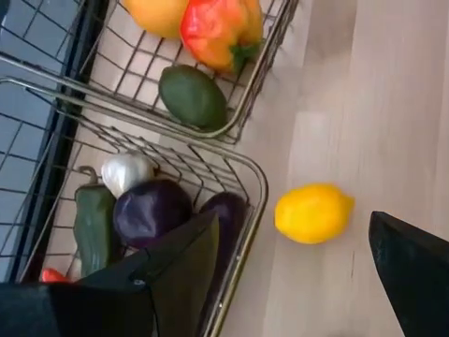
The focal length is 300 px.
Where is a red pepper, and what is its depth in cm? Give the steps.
Location: (222, 22)
Edge pixels: (181, 36), (261, 36)
Span in pixels = 261 − 181 = 80 px
Physical span ≈ 7.3 cm
Depth = focal length × physical span / span in pixels = 300 × 7.3 / 80 = 27.4 cm
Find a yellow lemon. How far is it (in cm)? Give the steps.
Location: (313, 209)
Edge pixels: (275, 213), (349, 213)
Span in pixels = 349 − 275 = 74 px
Physical span ≈ 6.3 cm
Depth = focal length × physical span / span in pixels = 300 × 6.3 / 74 = 25.5 cm
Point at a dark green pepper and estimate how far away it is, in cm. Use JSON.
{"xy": [96, 239], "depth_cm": 27.7}
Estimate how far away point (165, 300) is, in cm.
6.5
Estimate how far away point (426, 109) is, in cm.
29.8
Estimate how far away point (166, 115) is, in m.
0.33
